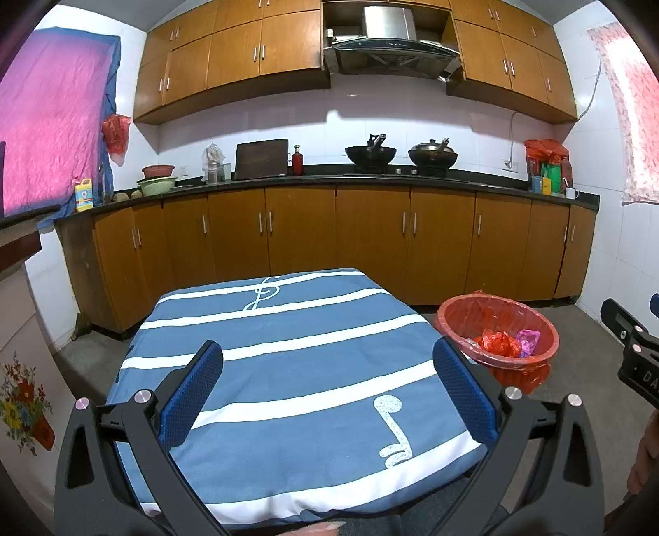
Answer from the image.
point (165, 328) or point (148, 311) in front: Point (165, 328)
farther target (point (347, 171), point (267, 227)): Point (347, 171)
depth to point (405, 78): 4.8ft
camera depth of point (466, 279): 4.3ft
range to point (277, 90): 5.0ft
3D dist point (347, 171) to point (405, 78): 2.9ft
